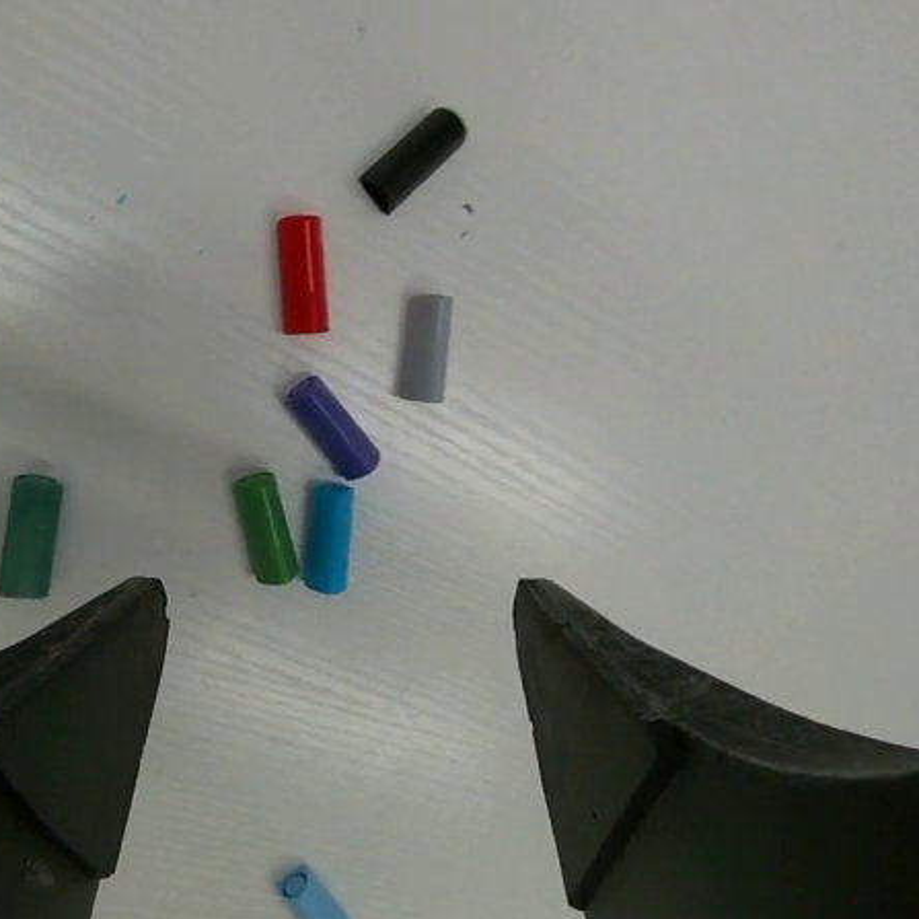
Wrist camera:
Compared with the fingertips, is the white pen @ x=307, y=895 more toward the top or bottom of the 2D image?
bottom
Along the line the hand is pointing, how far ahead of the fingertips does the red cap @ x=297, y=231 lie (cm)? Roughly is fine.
10 cm
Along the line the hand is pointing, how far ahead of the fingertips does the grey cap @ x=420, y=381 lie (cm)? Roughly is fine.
9 cm
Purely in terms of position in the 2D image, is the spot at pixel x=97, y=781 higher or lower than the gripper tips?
lower
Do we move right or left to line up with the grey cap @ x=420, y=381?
right
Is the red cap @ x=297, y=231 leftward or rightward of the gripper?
left
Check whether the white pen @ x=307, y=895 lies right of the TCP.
no
